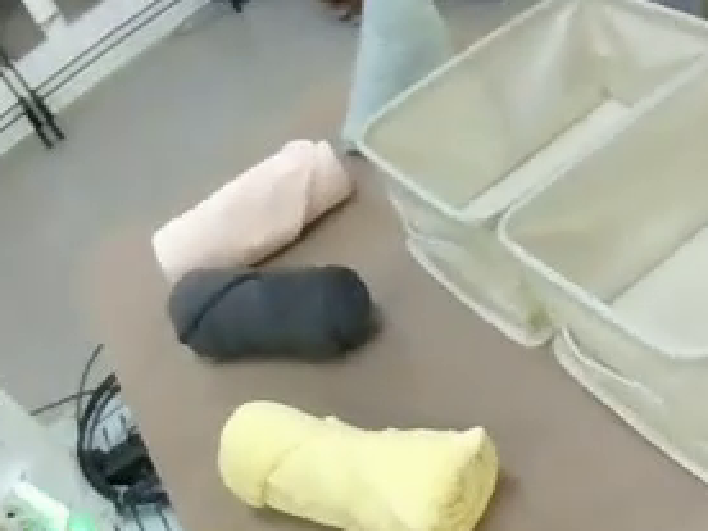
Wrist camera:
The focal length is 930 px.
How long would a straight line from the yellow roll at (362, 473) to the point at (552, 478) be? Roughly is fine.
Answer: 14 cm
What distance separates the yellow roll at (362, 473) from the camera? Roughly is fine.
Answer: 63 cm
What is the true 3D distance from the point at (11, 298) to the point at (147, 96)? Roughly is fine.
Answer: 118 cm
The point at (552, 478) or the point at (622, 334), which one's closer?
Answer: the point at (622, 334)
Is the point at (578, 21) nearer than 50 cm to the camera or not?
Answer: no
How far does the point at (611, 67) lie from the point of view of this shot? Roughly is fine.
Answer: 88 cm
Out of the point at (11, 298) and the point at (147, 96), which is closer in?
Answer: the point at (11, 298)
